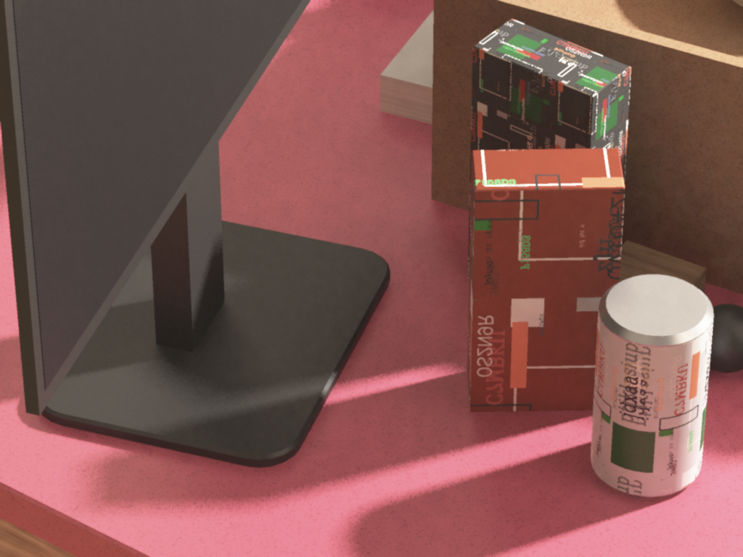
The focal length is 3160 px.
Input: What's the z-distance of the can at <651, 385> from the camera, in meters?
Output: Seen from the camera, the can at <651, 385> lies at a depth of 1.81 meters.
Input: Report the depth value at the ball at <727, 339>. Answer in meters.
Output: The picture puts the ball at <727, 339> at a depth of 1.93 meters.
Input: what is distance of the box at <540, 274> to the camera
Answer in meters.
Output: The box at <540, 274> is at a depth of 1.87 meters.
Input: What is the true 3D distance from the box at <540, 274> to pixel <614, 17>, in meters?
Output: Measured in 3D, the distance from the box at <540, 274> to pixel <614, 17> is 0.46 meters.
Input: Judge whether pixel <479, 241> lies more than 1.1 meters away from the camera. (yes/no)
Output: yes
Input: In the actual world, the ball at <727, 339> is how far from the can at <651, 385>, in meters?
Output: The 3D distance between the ball at <727, 339> and the can at <651, 385> comes to 0.14 meters.
